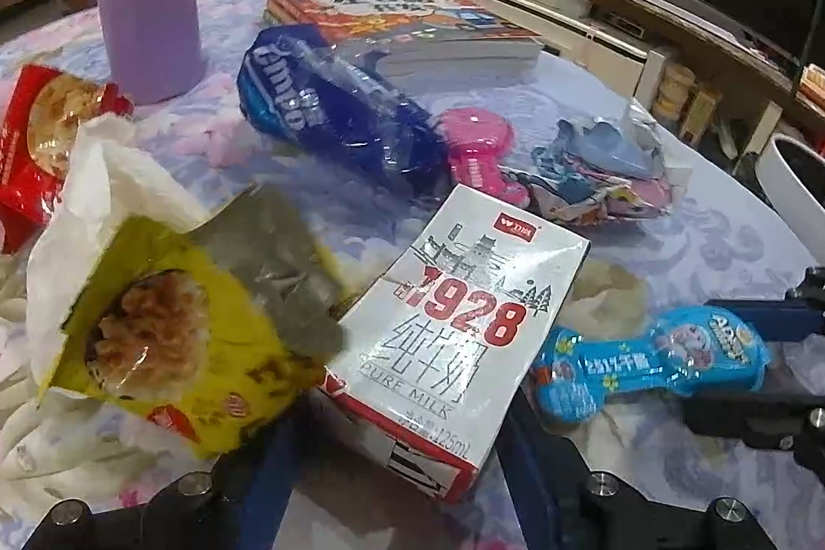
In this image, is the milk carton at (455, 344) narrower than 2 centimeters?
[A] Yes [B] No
[B]
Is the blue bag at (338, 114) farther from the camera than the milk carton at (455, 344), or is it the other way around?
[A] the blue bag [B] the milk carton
[A]
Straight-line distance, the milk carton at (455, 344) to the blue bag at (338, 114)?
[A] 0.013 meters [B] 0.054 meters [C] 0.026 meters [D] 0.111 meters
[D]
